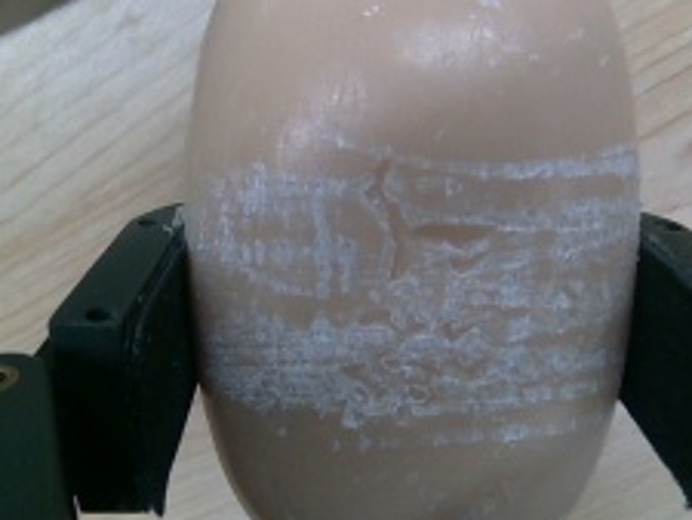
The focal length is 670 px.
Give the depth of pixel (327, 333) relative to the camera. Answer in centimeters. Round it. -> 7
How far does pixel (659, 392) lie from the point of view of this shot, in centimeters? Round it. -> 8
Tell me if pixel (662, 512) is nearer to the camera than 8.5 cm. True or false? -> False.
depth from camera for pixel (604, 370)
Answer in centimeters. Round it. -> 8
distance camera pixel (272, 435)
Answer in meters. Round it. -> 0.08
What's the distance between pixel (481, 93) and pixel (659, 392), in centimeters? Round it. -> 4
